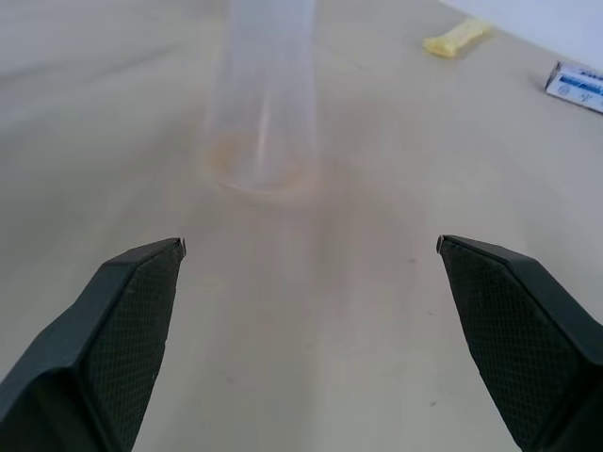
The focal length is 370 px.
The point at (239, 200) or the point at (304, 417), which one's closer? Return JSON. Answer: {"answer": "point at (304, 417)"}
Range to the point at (533, 303)? Answer in cm. Return JSON. Answer: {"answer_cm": 6.6}
Between the point at (471, 310) and the point at (428, 48), which is at greater depth? Return JSON. Answer: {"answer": "point at (428, 48)"}
What's the spatial distance between the point at (533, 303) and the point at (471, 310)? Answer in cm. Return JSON. Answer: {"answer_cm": 2.1}
How much distance separates the camera from the point at (76, 328)? Answer in cm. Return JSON. Answer: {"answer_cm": 6.0}
Any idea how far the point at (535, 363) is from the point at (304, 417)? Answer in cm. Return JSON. Answer: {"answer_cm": 12.0}
Next, the distance between the point at (428, 48) and the point at (76, 328). Answer in cm. Return JSON. Answer: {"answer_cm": 58.1}
What's the depth to the point at (535, 363)? Answer in cm. Return JSON. Answer: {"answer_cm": 6.5}
